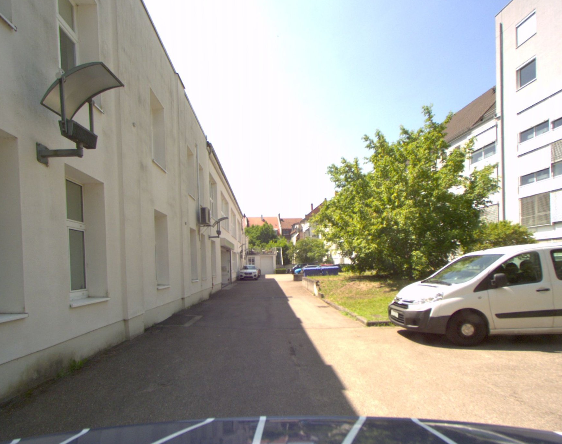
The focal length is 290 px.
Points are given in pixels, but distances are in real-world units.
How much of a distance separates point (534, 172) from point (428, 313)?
2248cm

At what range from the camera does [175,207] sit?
10427 mm

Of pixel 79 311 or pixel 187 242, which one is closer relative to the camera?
pixel 79 311

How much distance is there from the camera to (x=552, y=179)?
21.0 meters

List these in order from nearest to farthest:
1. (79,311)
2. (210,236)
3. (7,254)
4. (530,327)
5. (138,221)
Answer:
(7,254), (79,311), (530,327), (138,221), (210,236)

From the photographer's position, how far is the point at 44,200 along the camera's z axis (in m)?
4.15

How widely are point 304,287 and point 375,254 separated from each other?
731cm

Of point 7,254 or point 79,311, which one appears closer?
point 7,254

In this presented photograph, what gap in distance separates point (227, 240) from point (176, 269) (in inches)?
473

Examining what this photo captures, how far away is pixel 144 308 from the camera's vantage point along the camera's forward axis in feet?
23.3

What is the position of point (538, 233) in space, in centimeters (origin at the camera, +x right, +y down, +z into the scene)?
(1747, 93, 2143)

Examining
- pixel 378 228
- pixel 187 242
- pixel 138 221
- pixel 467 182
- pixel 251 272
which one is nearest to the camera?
pixel 138 221

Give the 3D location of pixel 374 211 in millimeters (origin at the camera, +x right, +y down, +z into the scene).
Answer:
(4340, -392, 14525)

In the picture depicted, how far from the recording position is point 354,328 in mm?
7731

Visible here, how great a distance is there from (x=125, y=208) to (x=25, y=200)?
2644 millimetres

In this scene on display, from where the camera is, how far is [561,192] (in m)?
20.3

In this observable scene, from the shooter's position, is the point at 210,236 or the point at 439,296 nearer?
the point at 439,296

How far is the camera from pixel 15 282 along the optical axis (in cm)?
345

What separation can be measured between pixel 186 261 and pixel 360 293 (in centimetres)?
759

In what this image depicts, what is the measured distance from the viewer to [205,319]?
367 inches

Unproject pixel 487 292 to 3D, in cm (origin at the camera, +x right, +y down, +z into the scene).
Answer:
(369, 129, 542)

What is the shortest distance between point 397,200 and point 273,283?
13.9 meters

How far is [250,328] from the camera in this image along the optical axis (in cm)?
780
